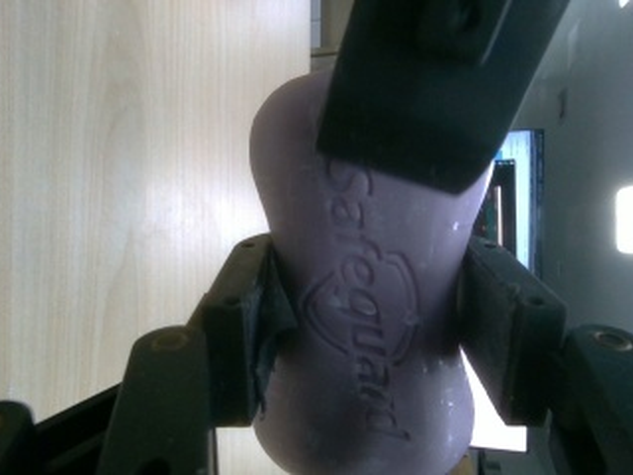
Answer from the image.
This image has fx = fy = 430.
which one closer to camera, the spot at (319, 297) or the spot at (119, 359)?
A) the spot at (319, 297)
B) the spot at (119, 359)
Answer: A) the spot at (319, 297)
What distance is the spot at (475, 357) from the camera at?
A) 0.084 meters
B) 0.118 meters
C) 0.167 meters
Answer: A) 0.084 meters
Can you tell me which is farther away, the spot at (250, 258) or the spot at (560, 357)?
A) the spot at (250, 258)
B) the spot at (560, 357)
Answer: A) the spot at (250, 258)
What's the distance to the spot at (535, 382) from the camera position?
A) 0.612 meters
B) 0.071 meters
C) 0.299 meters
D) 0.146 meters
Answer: B) 0.071 meters
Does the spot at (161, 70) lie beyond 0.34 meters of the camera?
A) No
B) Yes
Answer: A) No
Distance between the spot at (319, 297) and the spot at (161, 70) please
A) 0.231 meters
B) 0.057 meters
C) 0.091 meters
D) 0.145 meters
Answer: A) 0.231 meters
